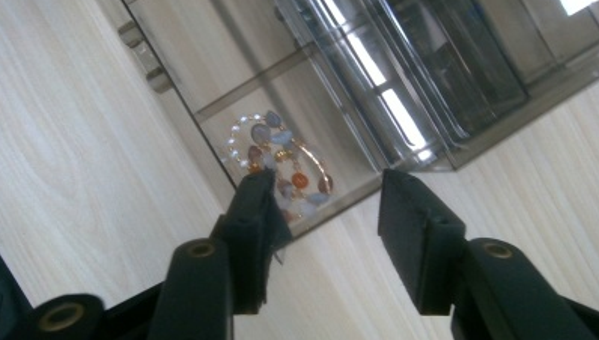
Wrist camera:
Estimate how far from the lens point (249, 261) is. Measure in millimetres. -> About 74mm
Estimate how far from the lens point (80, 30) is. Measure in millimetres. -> About 230mm
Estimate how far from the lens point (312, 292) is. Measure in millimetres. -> About 238mm
